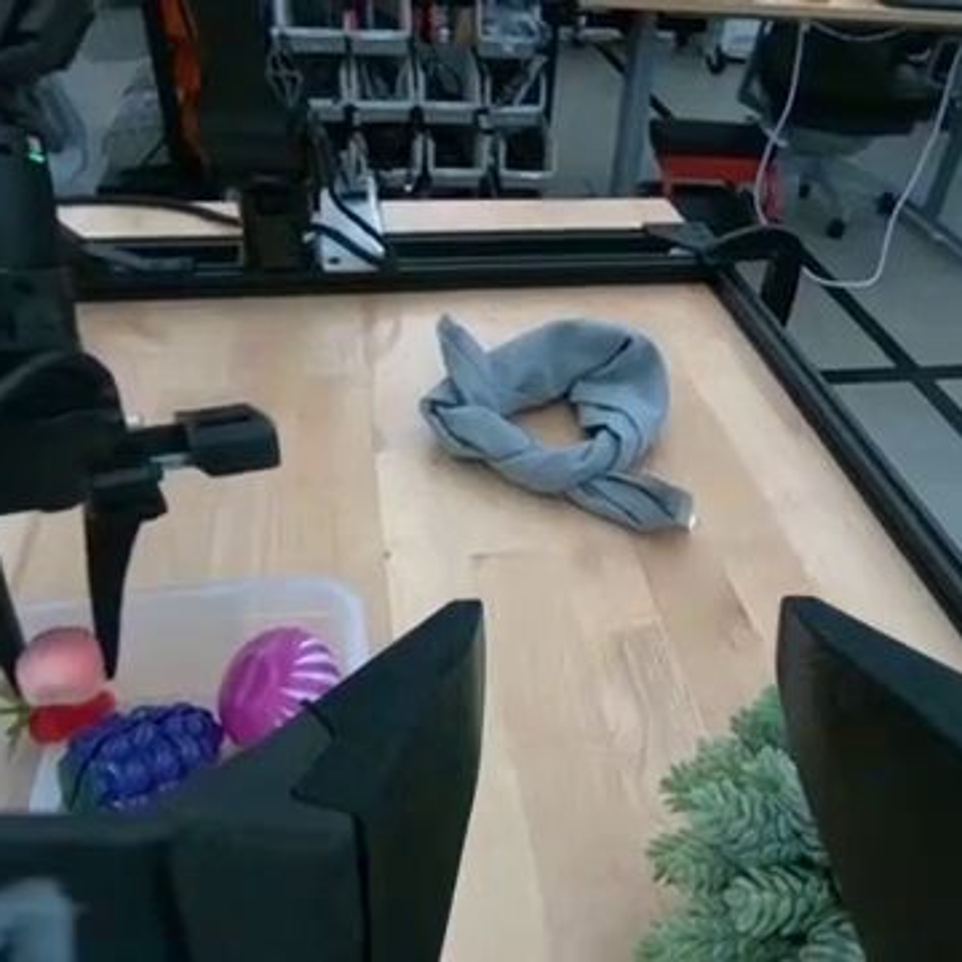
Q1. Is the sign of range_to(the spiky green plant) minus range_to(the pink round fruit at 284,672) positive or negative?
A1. negative

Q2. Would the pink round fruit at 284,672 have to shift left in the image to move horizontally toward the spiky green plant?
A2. no

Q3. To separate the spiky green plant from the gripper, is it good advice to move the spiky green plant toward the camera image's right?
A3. yes

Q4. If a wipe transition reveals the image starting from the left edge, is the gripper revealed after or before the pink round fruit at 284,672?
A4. after

